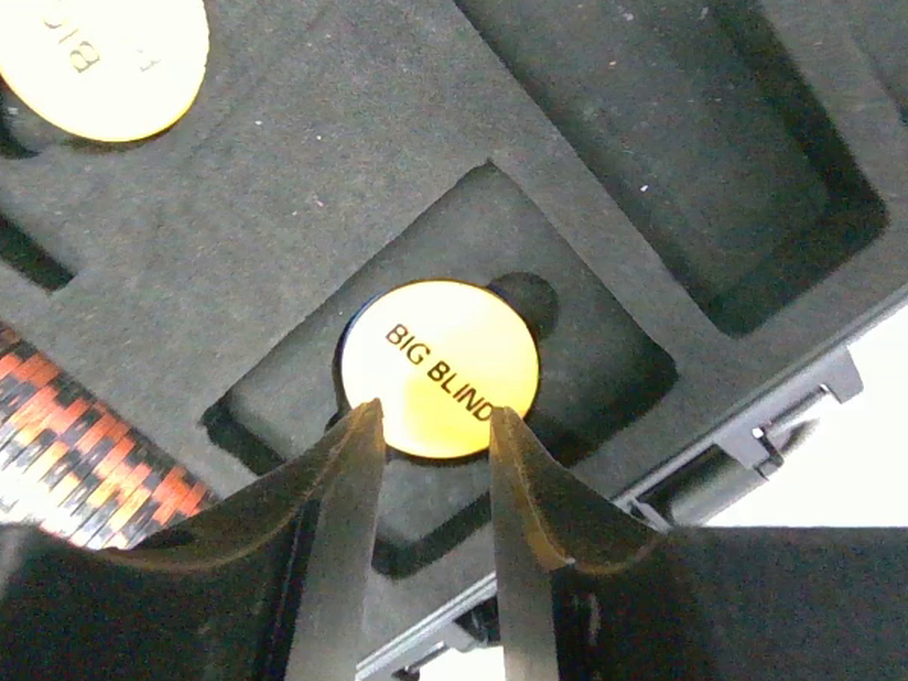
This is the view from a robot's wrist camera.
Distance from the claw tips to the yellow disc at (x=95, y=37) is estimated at 107 millimetres.
